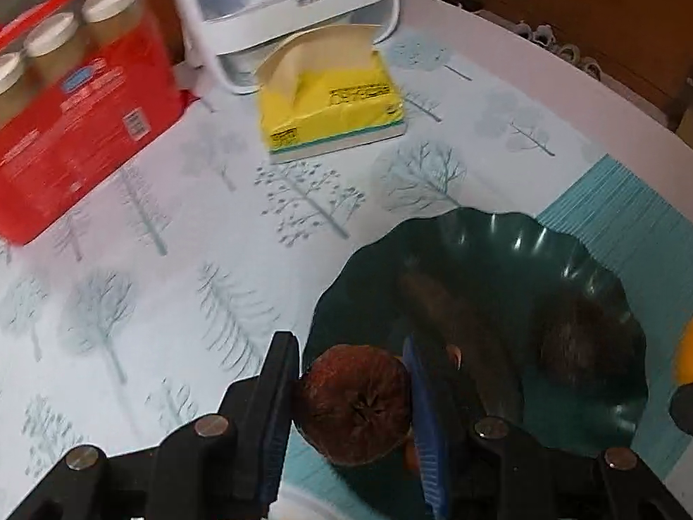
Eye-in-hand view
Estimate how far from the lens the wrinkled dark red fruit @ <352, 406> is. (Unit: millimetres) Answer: Approx. 99 mm
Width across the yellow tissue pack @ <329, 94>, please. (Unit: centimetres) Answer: Approx. 12.7 cm
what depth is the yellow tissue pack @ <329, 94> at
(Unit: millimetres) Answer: Approx. 380 mm
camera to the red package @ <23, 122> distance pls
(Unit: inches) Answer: Approx. 12.6 in
